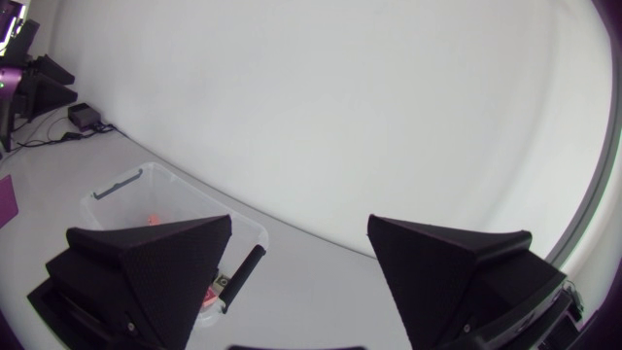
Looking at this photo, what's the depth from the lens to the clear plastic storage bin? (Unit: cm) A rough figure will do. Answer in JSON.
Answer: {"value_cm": 36}
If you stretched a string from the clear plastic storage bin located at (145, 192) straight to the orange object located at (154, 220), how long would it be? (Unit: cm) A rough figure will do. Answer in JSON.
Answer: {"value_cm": 6}
